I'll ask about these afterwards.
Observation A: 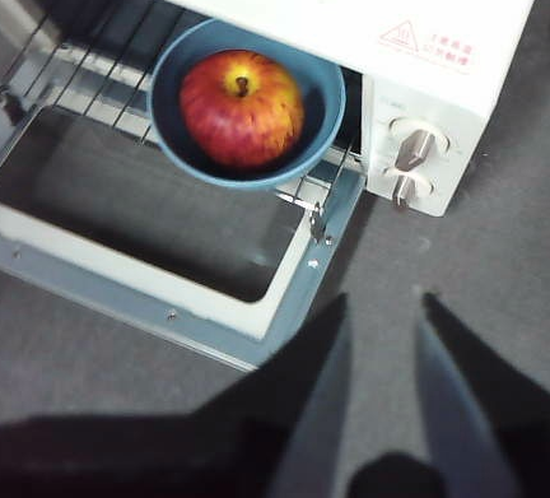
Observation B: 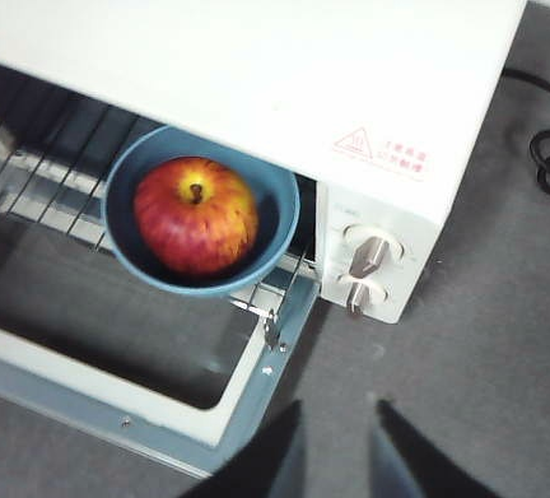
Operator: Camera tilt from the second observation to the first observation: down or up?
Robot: Down
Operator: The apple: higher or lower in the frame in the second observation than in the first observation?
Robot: Lower
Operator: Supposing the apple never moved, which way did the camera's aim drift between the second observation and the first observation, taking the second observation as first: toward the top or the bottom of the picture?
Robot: The bottom
